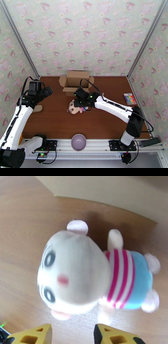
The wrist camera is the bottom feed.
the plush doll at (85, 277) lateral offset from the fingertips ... right by 7 mm
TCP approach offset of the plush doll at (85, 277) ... 36 mm
